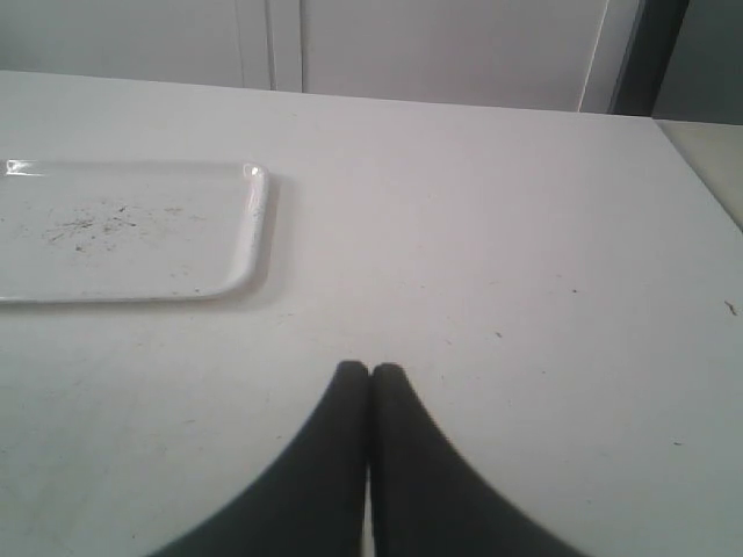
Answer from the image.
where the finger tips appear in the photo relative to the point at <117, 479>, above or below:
above
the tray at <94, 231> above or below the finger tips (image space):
above
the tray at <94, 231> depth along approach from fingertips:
32.5cm
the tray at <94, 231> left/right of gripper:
left
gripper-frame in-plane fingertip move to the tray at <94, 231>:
left by 20.9cm, down by 6.8cm
